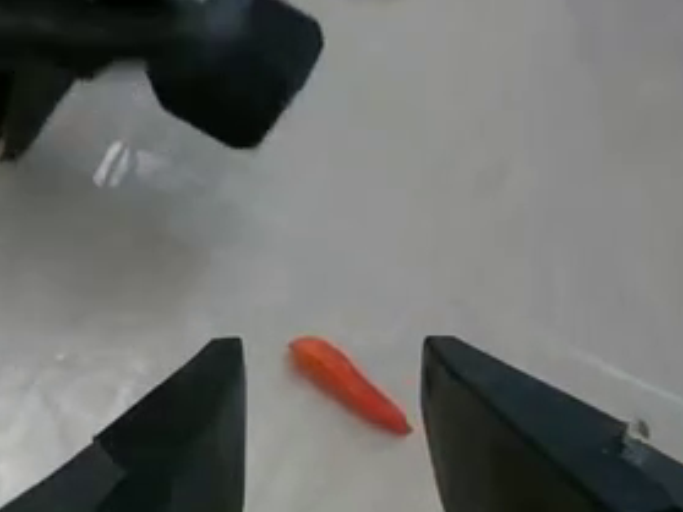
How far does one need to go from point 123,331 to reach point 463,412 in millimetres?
225

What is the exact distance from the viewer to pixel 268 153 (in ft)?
1.157

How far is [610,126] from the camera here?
0.443m

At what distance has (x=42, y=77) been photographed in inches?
9.79

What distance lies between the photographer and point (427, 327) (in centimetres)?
34.4

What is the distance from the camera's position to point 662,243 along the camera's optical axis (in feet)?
1.368

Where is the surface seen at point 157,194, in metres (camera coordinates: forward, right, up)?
(0.323, -0.076, 0.025)

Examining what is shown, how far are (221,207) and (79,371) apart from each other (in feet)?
0.301

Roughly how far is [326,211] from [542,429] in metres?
0.275

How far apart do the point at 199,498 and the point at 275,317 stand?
0.247 metres

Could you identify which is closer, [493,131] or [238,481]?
[238,481]

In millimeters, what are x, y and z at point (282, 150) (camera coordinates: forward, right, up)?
(356, -27, 47)

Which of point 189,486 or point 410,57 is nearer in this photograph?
point 189,486

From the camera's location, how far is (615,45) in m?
0.476

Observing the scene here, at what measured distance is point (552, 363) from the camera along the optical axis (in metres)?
0.360

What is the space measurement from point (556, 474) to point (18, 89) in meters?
0.245

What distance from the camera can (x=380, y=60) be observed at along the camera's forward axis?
402 millimetres

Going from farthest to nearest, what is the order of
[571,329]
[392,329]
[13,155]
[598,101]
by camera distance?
1. [598,101]
2. [571,329]
3. [392,329]
4. [13,155]

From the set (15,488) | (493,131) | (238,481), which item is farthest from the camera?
(493,131)

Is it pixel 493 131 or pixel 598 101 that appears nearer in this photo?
pixel 493 131

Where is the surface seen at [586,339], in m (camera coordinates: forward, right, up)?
(0.373, 0.109, -0.038)

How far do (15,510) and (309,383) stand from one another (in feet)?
0.835

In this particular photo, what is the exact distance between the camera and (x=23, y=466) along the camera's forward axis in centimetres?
26.0
